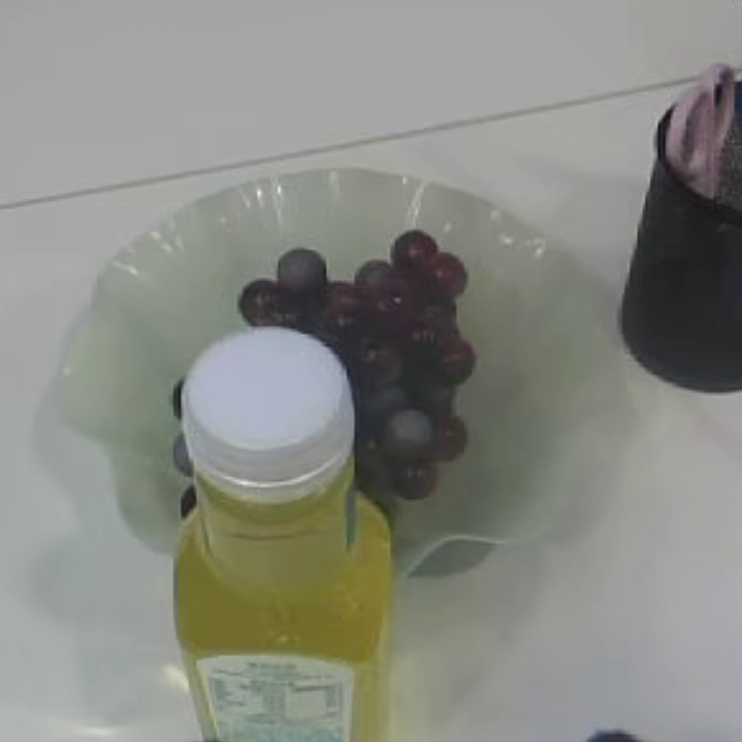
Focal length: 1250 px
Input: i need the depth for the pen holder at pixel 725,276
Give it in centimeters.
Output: Estimated at 50.7 centimeters.
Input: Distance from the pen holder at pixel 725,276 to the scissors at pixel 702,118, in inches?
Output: About 2.7 inches.
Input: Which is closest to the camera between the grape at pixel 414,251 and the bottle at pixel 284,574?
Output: The nearer one is the bottle.
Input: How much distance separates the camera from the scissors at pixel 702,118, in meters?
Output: It's 0.517 meters away.
